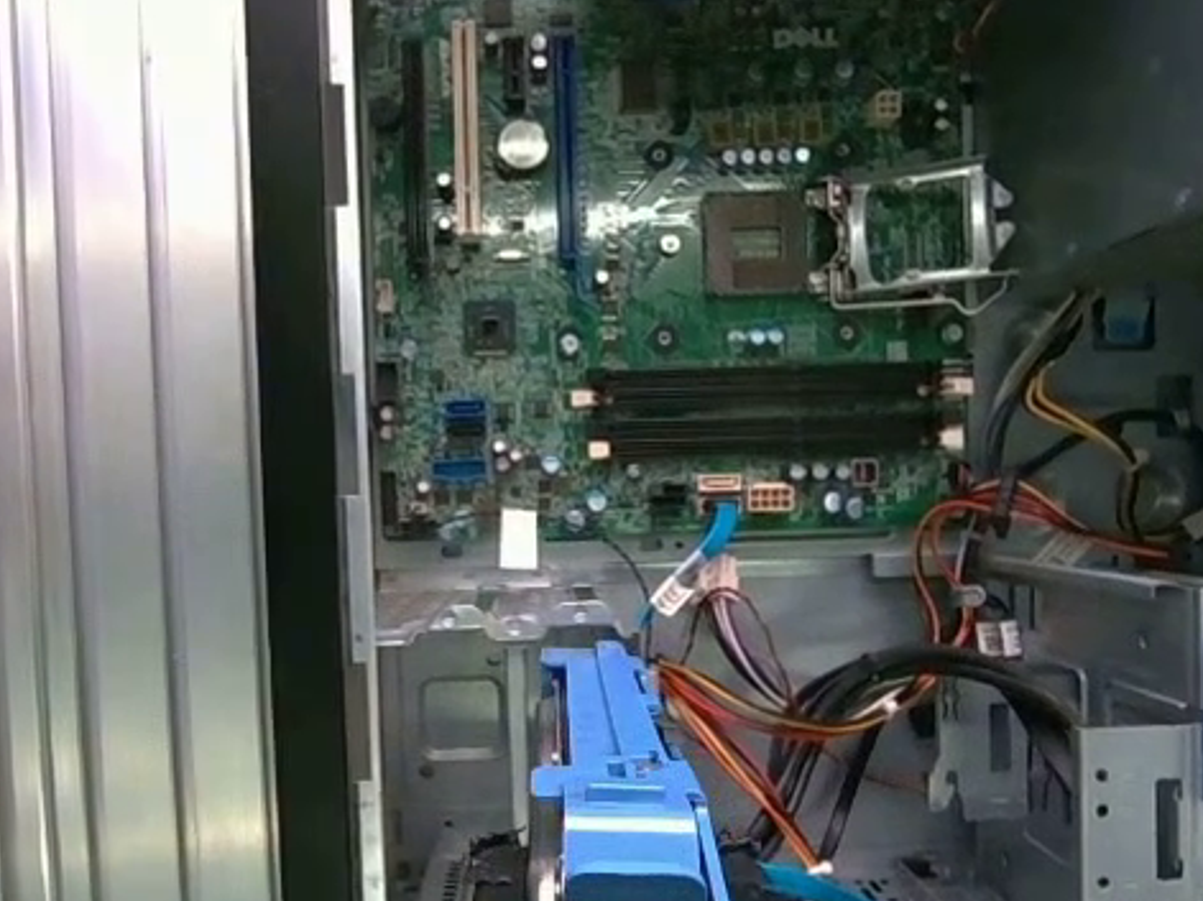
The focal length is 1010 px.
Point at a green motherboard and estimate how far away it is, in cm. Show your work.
Pixel: (606, 345)
Edges: (666, 3), (666, 532)
Apparent size = 532 - 3 = 529 px
Actual size ≈ 21.7 cm
Distance = focal length × actual size / apparent size = 1010 × 21.7 / 529 = 41.4 cm
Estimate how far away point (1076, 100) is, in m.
0.339
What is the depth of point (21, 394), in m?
0.437
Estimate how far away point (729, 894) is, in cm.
12.8
